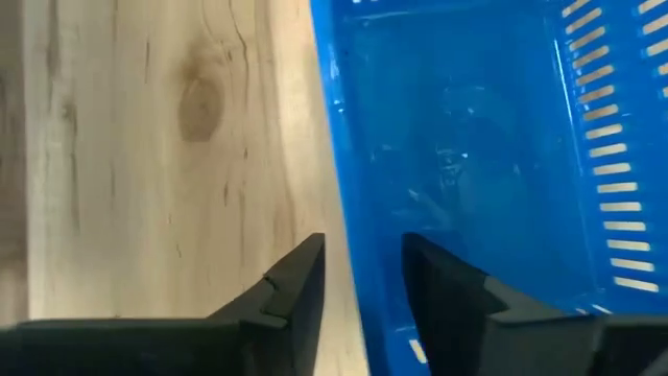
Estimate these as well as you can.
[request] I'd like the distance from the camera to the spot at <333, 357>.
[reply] 12.3 centimeters from the camera.
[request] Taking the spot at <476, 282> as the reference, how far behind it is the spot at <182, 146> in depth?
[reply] Approximately 5.4 centimeters.
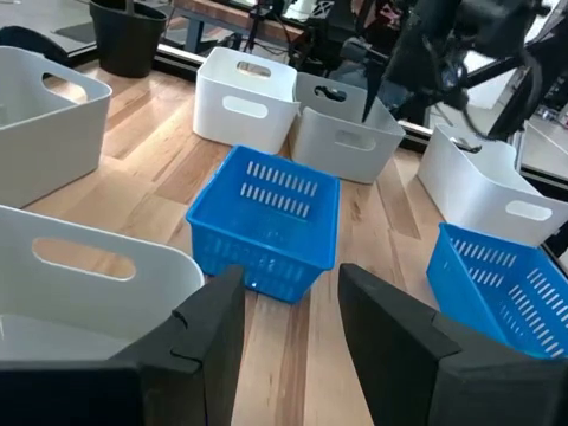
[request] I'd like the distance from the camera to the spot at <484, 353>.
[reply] 6.0 centimeters from the camera.
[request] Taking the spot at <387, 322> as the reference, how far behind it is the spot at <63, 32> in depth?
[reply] Approximately 256.4 centimeters.
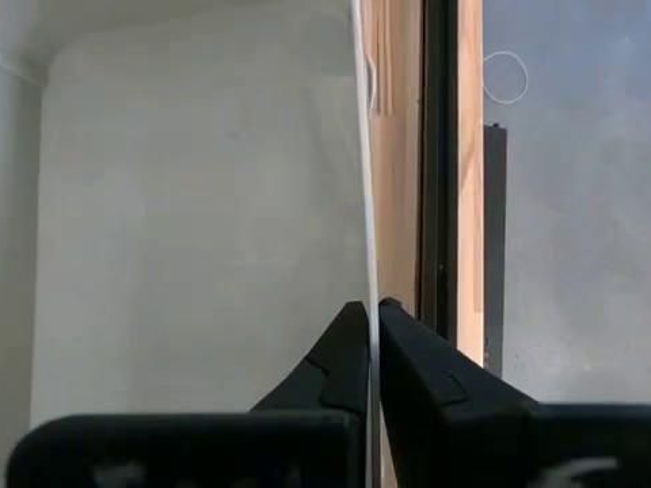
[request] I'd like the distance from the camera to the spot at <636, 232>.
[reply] 114.6 centimeters from the camera.
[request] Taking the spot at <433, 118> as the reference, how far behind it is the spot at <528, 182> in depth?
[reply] Approximately 76.7 centimeters.
